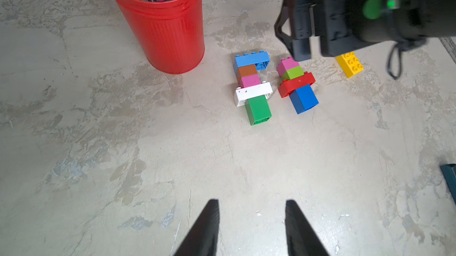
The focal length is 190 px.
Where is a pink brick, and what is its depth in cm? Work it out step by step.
Pixel: (250, 80)
Endpoints: (239, 83), (259, 78)
Apparent size = √((259 − 239)² + (83 − 78)²) = 21 px
Physical size ≈ 3.6 cm
Depth = focal length × physical size / apparent size = 190 × 3.6 / 21 = 32.6 cm
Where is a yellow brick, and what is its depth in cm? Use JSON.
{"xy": [349, 62], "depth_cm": 40.3}
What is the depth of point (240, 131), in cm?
33.3
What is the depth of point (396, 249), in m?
0.323
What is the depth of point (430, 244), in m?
0.336
